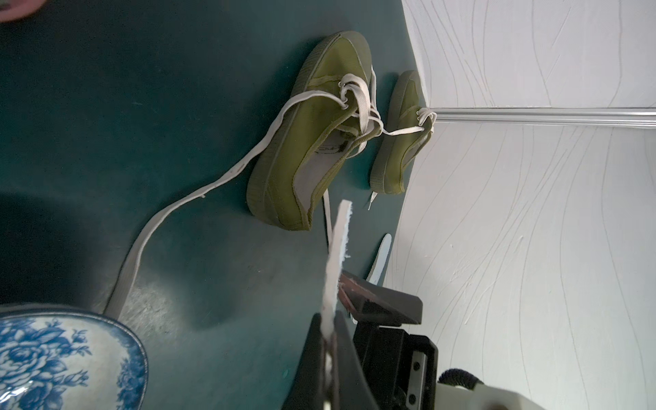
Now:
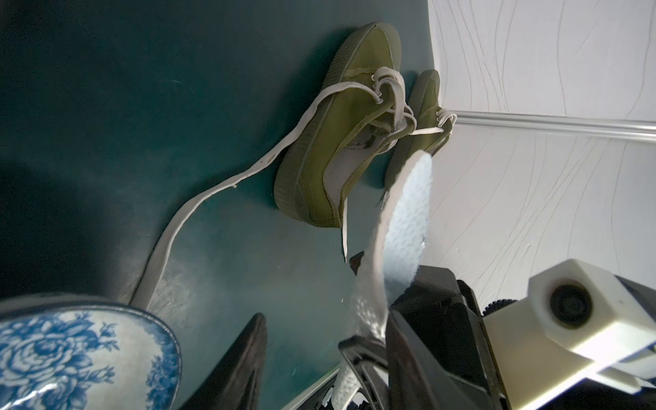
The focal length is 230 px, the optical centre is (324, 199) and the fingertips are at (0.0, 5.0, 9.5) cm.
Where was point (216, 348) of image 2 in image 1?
[197, 352]
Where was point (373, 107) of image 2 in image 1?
[339, 113]
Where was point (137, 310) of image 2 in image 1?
[97, 315]
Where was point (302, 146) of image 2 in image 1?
[270, 155]
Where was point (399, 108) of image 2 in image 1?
[363, 112]
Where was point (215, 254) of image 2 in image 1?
[189, 261]
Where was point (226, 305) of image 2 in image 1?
[204, 310]
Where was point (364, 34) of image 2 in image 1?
[328, 44]
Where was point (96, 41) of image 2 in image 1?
[55, 74]
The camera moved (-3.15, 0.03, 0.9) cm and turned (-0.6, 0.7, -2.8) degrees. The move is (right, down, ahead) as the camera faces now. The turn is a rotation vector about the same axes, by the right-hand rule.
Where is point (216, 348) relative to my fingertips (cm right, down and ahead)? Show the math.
Same point in image 1: (197, 352)
Lens distortion: small
Without the rotation = (197, 352) rotated by (0.6, -0.7, 2.8) degrees = (187, 343)
Parallax in x = 187 - 216 = -29 px
Pixels from centre = 187 - 324 = -137 px
Depth = (focal length * move right - pixels from centre * move ahead) / parallax = (230 * (-3.15) - (-137) * 0.9) / (-29) = (-724.5 - (-123.3)) / (-29) = -601.2 / (-29) = 20.7 cm
Right of the camera: about -9.8 cm
Down from the camera: about 12.7 cm
Offset = (right, down, depth) - fingertips = (-9.8, 12.7, 20.7) - (0.0, 5.0, 9.5) = (-9.8, 7.7, 11.2) cm
Between the fingers? no
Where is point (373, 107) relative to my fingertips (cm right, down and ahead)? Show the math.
Same point in image 1: (339, 113)
Lens distortion: small
Without the rotation = (339, 113) rotated by (0.6, -0.7, 2.8) degrees = (340, 111)
Parallax in x = 340 - 373 = -33 px
Pixels from centre = 340 - 324 = 16 px
Depth = (focal length * move right - pixels from centre * move ahead) / parallax = (230 * (-3.15) - 16 * 0.9) / (-33) = (-724.5 - 14.4) / (-33) = -738.9 / (-33) = 22.4 cm
Right of the camera: about 4.8 cm
Down from the camera: about -8.3 cm
Offset = (right, down, depth) - fingertips = (4.8, -8.3, 22.4) - (0.0, 5.0, 9.5) = (4.8, -13.3, 12.9) cm
Between the fingers? no
